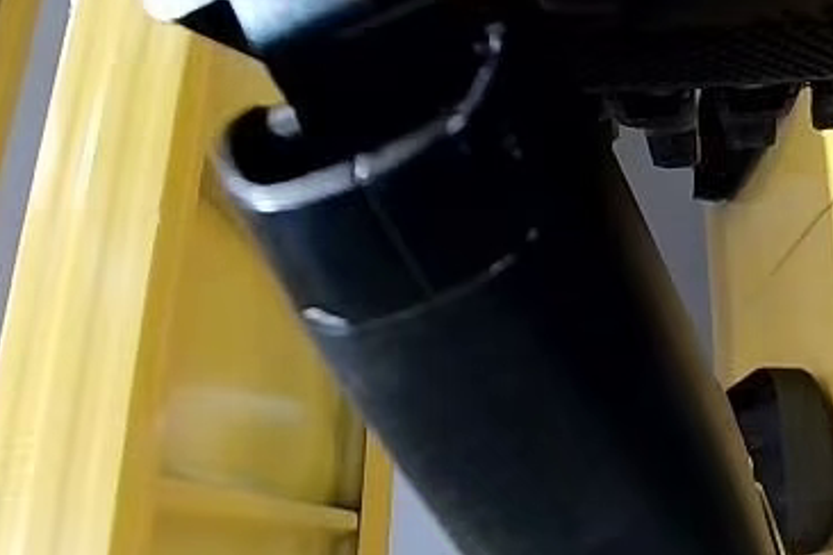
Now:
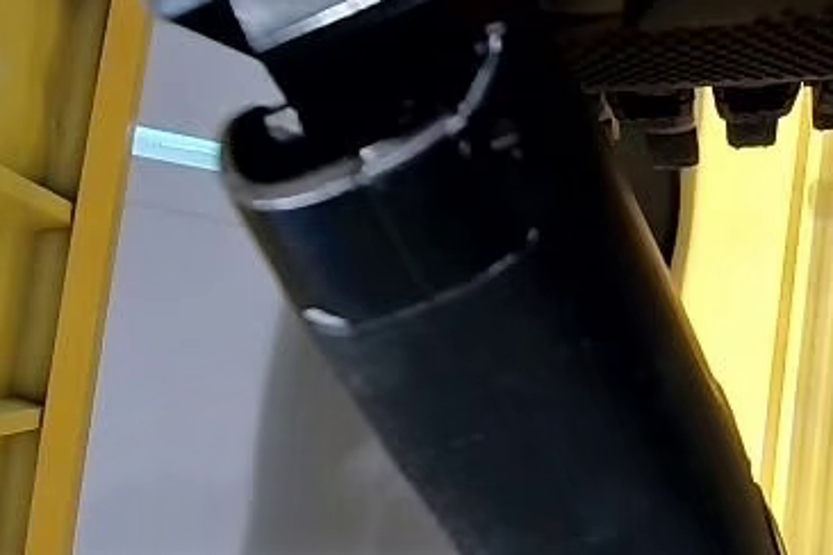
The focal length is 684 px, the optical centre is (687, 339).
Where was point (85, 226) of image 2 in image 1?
[366, 527]
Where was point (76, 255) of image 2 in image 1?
[361, 553]
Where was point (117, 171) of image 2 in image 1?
[383, 477]
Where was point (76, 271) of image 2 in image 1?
out of view
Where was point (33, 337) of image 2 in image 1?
out of view
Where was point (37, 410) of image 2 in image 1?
out of view
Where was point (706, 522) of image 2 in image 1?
on the gripper
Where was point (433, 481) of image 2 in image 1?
on the gripper
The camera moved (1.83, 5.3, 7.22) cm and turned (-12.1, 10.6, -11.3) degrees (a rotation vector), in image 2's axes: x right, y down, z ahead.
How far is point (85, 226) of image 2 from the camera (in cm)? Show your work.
Same point in image 1: (366, 527)
Lens distortion: small
With the camera's turn undone = (366, 527) rotated by (12.1, -10.6, 11.3) degrees = (187, 307)
Shift in x = 187 - 85 = 102 px
Pixels from centre = 187 - 687 = -500 px
Depth = (focal length * move right - pixels from centre * move ahead) / shift = (684 * 1.83 - (-500) * 7.22) / 102 = (1251.72 - (-3610)) / 102 = 4861.72 / 102 = 47.7 cm
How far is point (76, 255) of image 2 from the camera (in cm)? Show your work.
Same point in image 1: (361, 553)
Lens distortion: small
With the camera's turn undone = (361, 553) rotated by (12.1, -10.6, 11.3) degrees = (179, 333)
Shift in x = 179 - 76 = 103 px
Pixels from centre = 179 - 687 = -508 px
Depth = (focal length * move right - pixels from centre * move ahead) / shift = (684 * 1.83 - (-508) * 7.22) / 103 = (1251.72 - (-3667.76)) / 103 = 4919.48 / 103 = 47.8 cm
